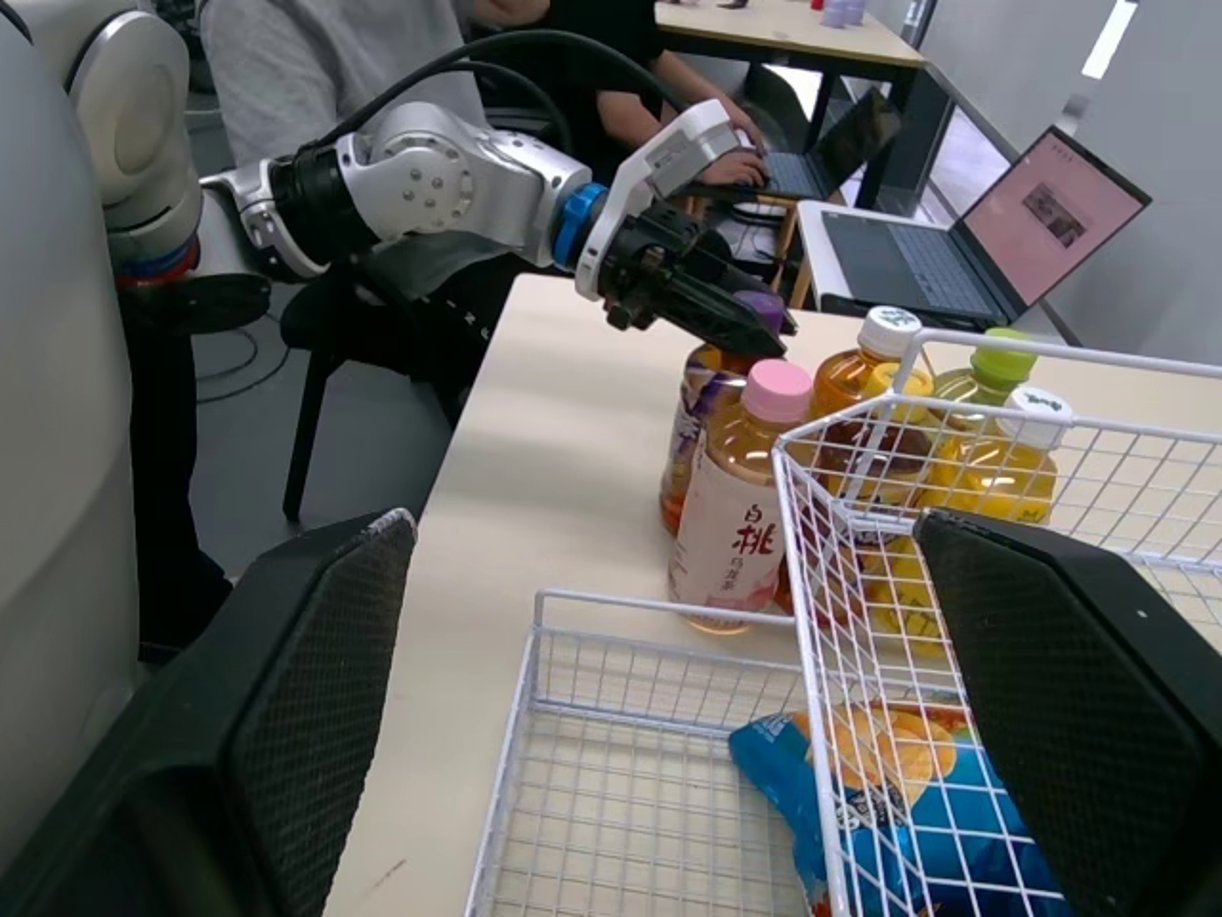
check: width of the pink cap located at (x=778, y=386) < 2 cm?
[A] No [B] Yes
A
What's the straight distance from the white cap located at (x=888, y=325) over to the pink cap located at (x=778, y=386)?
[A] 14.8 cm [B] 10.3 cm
B
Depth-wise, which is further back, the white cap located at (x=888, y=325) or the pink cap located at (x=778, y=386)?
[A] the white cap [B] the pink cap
A
